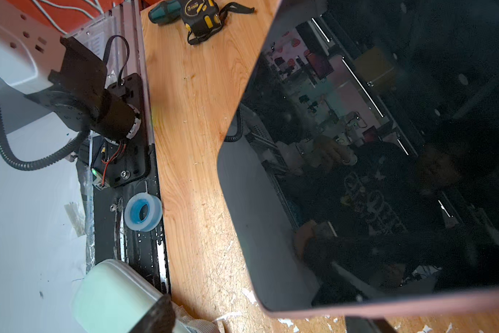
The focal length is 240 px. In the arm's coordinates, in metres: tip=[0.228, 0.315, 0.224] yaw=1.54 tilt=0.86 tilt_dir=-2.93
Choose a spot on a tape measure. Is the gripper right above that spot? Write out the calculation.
Tape measure: at (202, 14)
Where the gripper would land: (305, 278)
Offset right in the image ≈ -0.144 m
Offset up in the image ≈ 0.391 m
Image right, in the arm's axes = (cos(yaw), sin(yaw)) = (cos(1.54), sin(1.54)) = (0.031, 1.000)
Image up, in the arm's axes = (-sin(yaw), cos(yaw)) = (-1.000, 0.031)
Move = offset right × image right + offset up × image up = -0.144 × (0.031, 1.000) + 0.391 × (-1.000, 0.031) = (-0.395, -0.132) m
New position = tip + move = (0.228, 0.315) + (-0.395, -0.132) = (-0.167, 0.183) m
Distance to move = √((-0.395)² + (-0.132)²) = 0.416 m
Lined up (within 0.02 m)? 0.416 ≥ 0.02, so no
